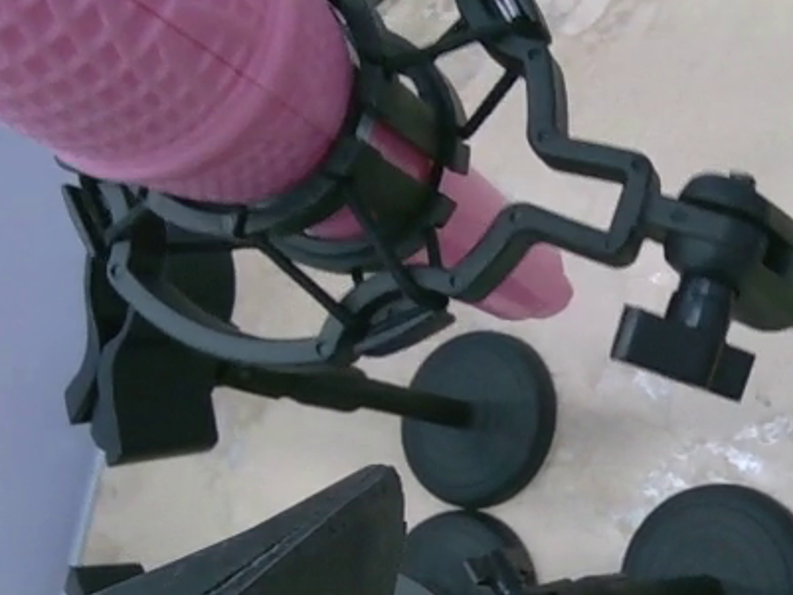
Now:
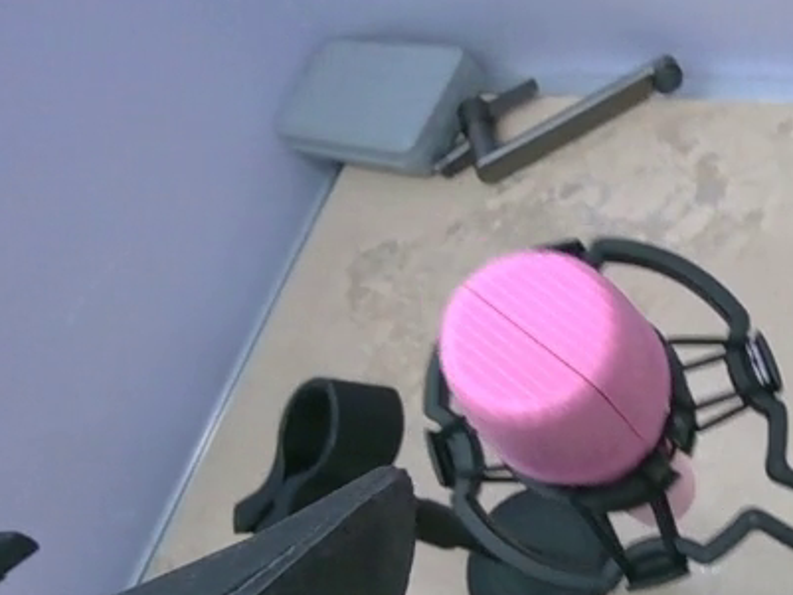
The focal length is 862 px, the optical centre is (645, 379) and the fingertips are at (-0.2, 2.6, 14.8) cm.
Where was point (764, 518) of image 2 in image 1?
[535, 215]
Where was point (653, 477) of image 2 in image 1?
[379, 192]
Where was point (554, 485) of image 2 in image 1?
[176, 197]
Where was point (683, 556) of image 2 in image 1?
[437, 295]
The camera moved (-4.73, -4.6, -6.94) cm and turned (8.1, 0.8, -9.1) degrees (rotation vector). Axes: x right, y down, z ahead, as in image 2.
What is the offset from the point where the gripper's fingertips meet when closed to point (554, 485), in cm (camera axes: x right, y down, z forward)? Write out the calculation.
In image 1: (176, 197)
Lens distortion: small
Corrected for the turn = (176, 197) rotated by (-8.1, -0.8, 9.1) degrees = (197, 249)
Shift in x = 197 − 554 = -357 px
Pixels from centre = 197 − 645 = -448 px
Depth = (focal length × move right − pixels from centre × move ahead) / shift = (862 × (-4.73) − (-448) × (-6.94)) / (-357) = (-4077.26 − 3109.12) / (-357) = -7186.38 / (-357) = 20.1 cm
Right of the camera = (x − centre x) × depth / focal length = (554 − 645) × 20.1 / 862 = -2.1 cm
Down from the camera = (y − centre y) × depth / focal length = (485 − 379) × 20.1 / 862 = 2.5 cm
Offset = (right, down, depth) − fingertips = (-2.1, 2.5, 20.1) − (-0.2, 2.6, 14.8) = (-1.9, -0.1, 5.3) cm
If I closed now, would that point be between the fingertips? no
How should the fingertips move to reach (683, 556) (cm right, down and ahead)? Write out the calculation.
In image 1: (437, 295)
Lens distortion: small
Corrected for the turn = (437, 295) rotated by (-8.1, -0.8, 9.1) degrees = (432, 384)
Shift in x = 432 − 683 = -251 px
Pixels from centre = 432 − 645 = -213 px
Depth = (focal length × move right − pixels from centre × move ahead) / shift = (862 × (-4.73) − (-213) × (-6.94)) / (-251) = (-4077.26 − 1478.22) / (-251) = -5555.48 / (-251) = 22.1 cm
Right of the camera = (x − centre x) × depth / focal length = (683 − 645) × 22.1 / 862 = 1.0 cm
Down from the camera = (y − centre y) × depth / focal length = (556 − 379) × 22.1 / 862 = 4.5 cm
Offset = (right, down, depth) − fingertips = (1.0, 4.5, 22.1) − (-0.2, 2.6, 14.8) = (1.2, 1.9, 7.3) cm
If I closed now, would that point be between the fingertips? no
